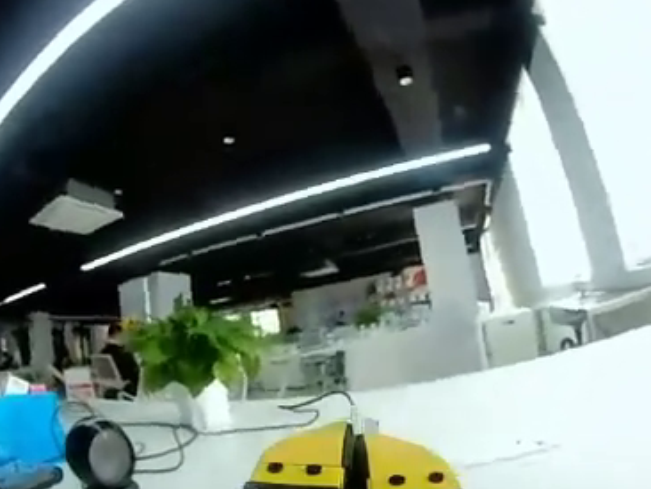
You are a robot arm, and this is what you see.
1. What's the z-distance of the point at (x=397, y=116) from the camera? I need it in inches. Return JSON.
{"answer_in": 128.7}
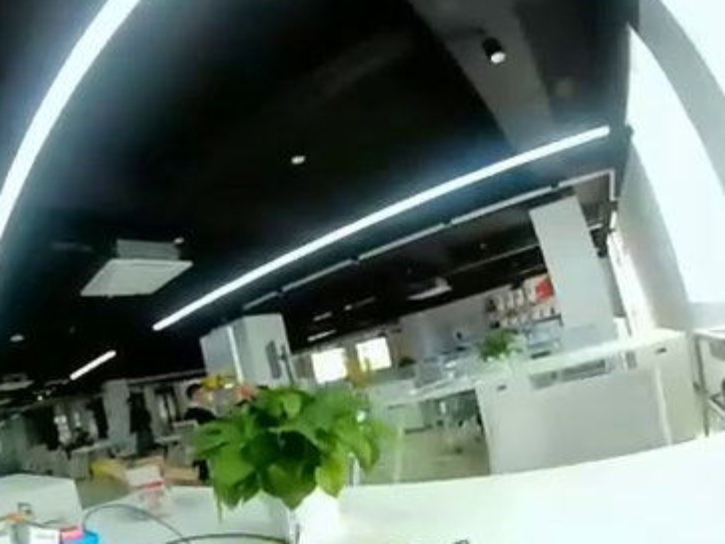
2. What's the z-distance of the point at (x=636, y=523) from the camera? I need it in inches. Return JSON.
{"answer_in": 16.5}
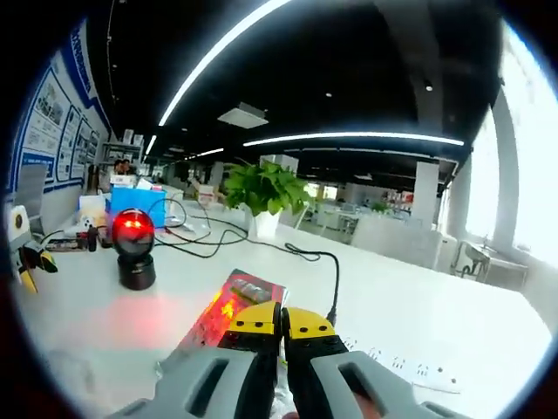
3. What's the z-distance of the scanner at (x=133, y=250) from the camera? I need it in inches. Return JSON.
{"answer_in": 8.8}
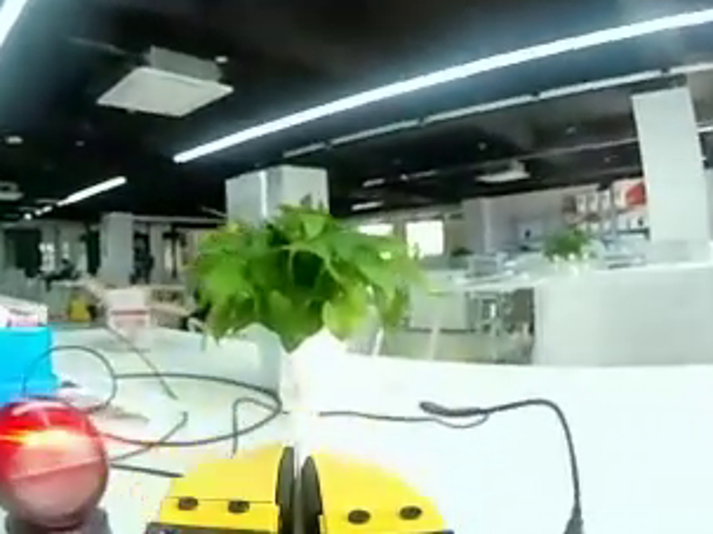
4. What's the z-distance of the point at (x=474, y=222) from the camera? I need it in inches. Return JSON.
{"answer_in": 212.1}
